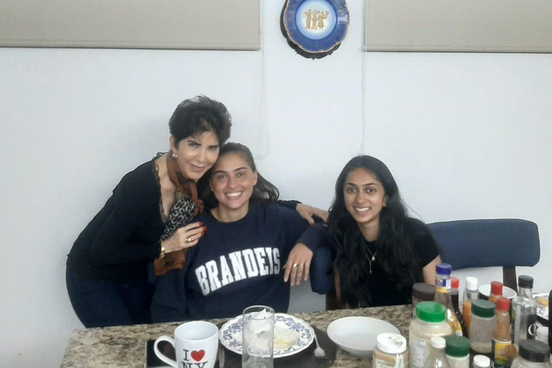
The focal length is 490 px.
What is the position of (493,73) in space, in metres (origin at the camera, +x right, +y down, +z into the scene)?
(0.75, -0.38, 1.67)

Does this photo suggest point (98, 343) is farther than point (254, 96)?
No

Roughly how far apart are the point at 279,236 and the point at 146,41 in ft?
2.33

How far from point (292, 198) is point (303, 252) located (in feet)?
0.68

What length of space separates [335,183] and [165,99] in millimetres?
600

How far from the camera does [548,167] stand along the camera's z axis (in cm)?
177

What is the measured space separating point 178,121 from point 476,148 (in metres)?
1.03

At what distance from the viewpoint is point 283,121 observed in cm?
155

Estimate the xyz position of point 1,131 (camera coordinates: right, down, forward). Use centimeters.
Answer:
(-80, -15, 142)

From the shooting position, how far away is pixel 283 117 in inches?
61.1

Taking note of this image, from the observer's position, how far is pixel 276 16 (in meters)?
1.51

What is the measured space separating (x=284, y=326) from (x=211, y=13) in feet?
3.06

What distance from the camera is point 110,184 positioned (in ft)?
4.87

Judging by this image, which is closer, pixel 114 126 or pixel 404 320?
pixel 404 320

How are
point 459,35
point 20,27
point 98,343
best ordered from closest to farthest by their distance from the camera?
point 98,343
point 20,27
point 459,35

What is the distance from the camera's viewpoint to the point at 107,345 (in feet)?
3.57

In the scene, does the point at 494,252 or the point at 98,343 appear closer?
the point at 98,343

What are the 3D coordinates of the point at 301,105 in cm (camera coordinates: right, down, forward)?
(8, -25, 156)

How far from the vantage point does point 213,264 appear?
1.47m

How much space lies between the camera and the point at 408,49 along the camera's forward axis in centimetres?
159

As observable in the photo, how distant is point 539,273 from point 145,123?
1.53m

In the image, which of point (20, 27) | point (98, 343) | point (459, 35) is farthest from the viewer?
point (459, 35)

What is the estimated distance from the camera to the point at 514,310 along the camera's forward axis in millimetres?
1062
